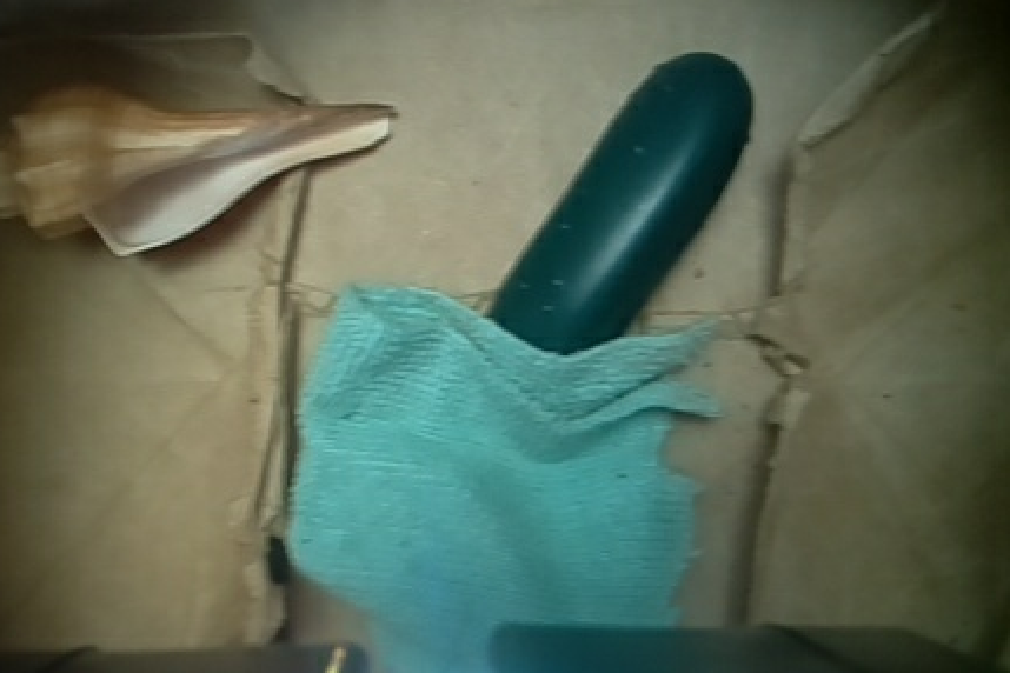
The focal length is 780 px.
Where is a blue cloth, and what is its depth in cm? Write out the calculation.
Position in the image: (486, 483)
Opposite edges: (297, 477), (692, 526)
Apparent span = sqrt((692 - 297)**2 + (526 - 477)**2) = 398 px
True span ~ 8.4 cm
Depth = focal length * true span / apparent span = 780 * 8.4 / 398 = 16.5 cm
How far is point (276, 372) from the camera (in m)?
0.17
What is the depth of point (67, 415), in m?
0.18
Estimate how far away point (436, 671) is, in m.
0.16
